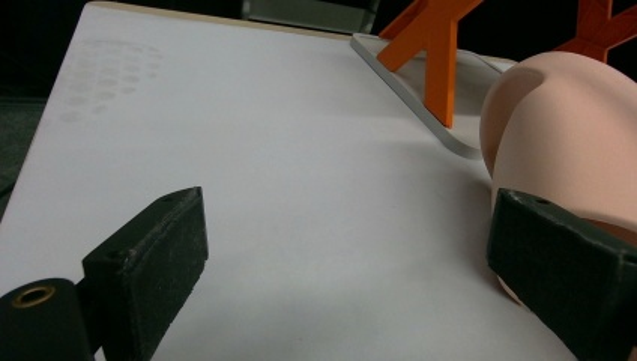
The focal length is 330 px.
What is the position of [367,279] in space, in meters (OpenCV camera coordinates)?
(0.025, 0.051, 0.168)

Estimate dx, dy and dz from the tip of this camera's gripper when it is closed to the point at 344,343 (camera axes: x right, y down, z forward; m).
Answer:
(0.002, 0.063, 0.027)

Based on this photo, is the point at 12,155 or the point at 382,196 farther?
the point at 12,155

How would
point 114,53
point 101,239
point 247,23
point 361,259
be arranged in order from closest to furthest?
point 101,239
point 361,259
point 114,53
point 247,23

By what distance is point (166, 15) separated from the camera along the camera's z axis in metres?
0.356

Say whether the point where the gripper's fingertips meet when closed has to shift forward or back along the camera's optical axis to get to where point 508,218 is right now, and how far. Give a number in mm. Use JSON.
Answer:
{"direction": "back", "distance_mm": 23}

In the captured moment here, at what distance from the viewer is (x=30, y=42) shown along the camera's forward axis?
1.106 meters

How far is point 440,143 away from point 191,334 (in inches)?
9.86

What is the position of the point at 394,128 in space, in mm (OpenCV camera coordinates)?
(68, -47, 294)

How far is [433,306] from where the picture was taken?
6.52 inches

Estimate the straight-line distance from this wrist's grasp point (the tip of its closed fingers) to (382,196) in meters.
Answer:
0.111

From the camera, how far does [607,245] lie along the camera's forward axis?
0.216 ft

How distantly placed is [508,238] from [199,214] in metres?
0.087

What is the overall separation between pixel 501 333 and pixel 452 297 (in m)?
0.027

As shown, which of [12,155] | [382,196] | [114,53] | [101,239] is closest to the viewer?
[101,239]

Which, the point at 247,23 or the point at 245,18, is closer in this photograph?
the point at 247,23

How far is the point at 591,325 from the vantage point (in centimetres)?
6.8

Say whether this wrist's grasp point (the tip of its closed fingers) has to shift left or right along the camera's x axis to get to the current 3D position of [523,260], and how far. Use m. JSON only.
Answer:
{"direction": "right", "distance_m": 0.045}

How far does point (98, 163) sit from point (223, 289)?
0.105m

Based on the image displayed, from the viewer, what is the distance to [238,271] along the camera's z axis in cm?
15.3

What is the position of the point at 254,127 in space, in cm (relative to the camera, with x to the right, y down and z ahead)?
(-4.7, -4.0, 24.2)

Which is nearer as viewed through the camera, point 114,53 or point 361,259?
point 361,259

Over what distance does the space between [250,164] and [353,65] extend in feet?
0.756

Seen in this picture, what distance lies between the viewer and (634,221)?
137 millimetres

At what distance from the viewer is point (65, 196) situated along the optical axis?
0.159m

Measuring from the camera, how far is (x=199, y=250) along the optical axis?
9.1 cm

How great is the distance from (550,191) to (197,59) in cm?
29.1
